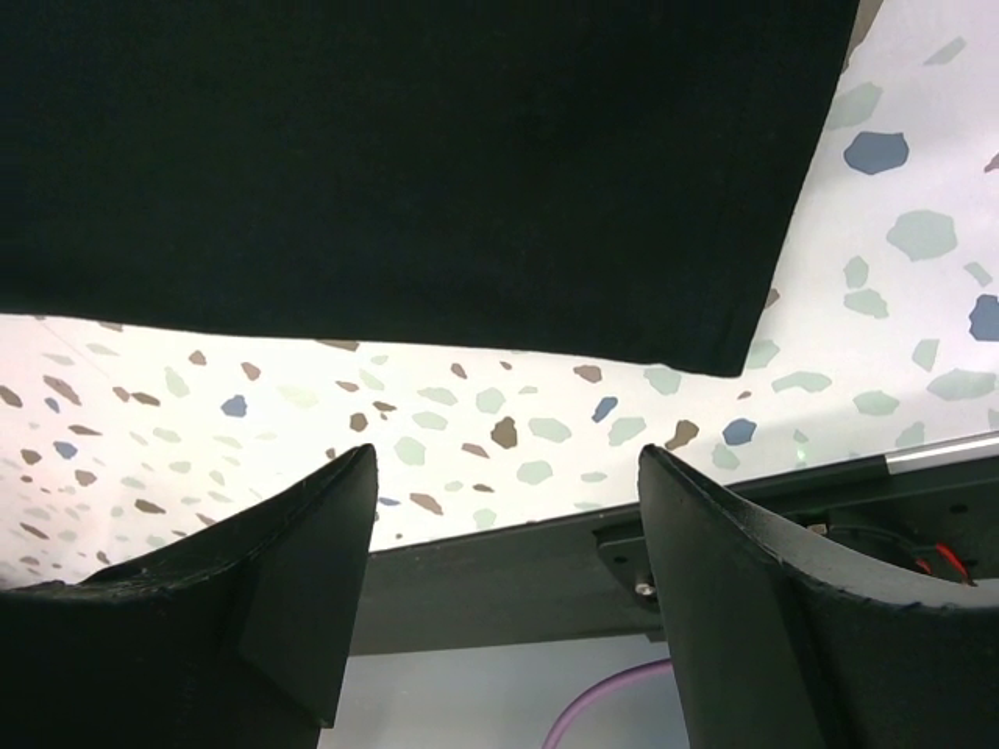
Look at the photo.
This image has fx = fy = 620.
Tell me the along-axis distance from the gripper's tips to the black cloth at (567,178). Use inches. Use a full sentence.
The along-axis distance from the fingertips to the black cloth at (567,178) works out to 3.1 inches.
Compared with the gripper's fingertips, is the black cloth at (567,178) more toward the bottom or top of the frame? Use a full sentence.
The black cloth at (567,178) is nearer the top of the frame than the gripper's fingertips.
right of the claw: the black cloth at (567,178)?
Yes.
